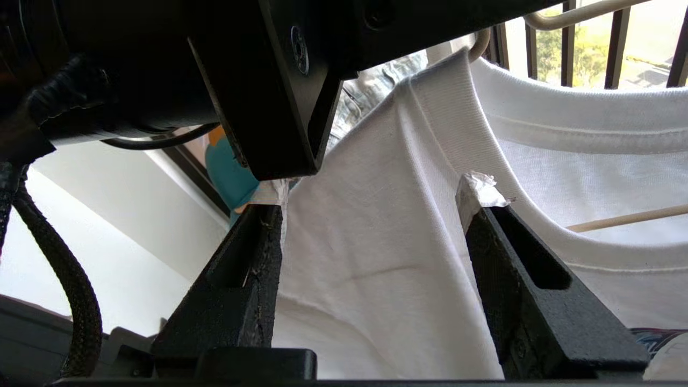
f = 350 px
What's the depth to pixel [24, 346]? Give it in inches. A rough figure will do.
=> 11 inches
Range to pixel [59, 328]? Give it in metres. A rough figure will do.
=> 0.31 metres
